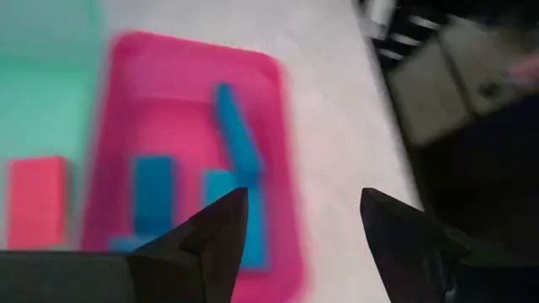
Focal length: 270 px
Does hugging the right side of the frame give less or more clearance from the red block @ (38, 173) than hugging the left side?
Answer: more
Sliding the red block @ (38, 173) straight sideways in the image until it meets the blue block @ (244, 152), which direction would it travel: right or left?
Answer: right
